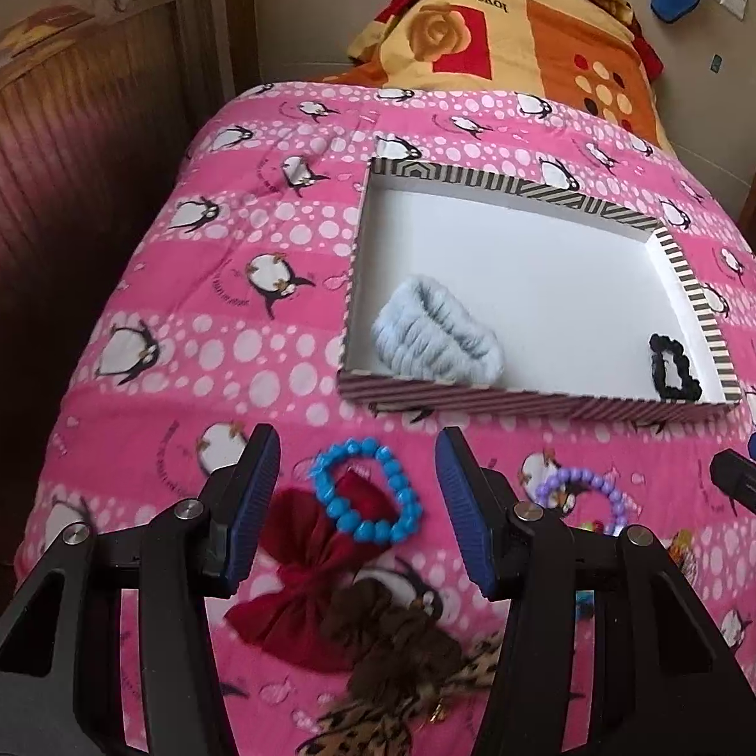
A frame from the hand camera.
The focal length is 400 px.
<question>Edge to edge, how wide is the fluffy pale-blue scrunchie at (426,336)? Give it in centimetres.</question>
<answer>6.6 centimetres.</answer>
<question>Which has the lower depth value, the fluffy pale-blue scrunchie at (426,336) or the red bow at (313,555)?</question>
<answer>The red bow.</answer>
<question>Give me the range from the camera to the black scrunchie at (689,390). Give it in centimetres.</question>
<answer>23.3 centimetres.</answer>
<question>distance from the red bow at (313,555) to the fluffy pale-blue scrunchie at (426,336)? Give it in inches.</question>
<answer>5.0 inches.</answer>
